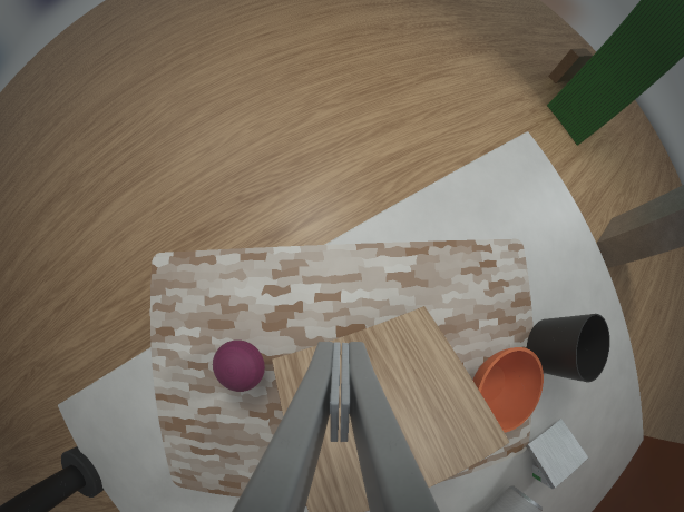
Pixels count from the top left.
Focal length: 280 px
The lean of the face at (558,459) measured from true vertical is 44°.
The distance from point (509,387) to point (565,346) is 9cm.
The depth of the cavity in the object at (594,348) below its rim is 9cm.
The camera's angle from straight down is 13°.
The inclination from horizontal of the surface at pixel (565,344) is 89°.
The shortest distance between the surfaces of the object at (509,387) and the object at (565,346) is 2cm.
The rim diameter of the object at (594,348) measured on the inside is 8cm.
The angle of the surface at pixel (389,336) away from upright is 52°.
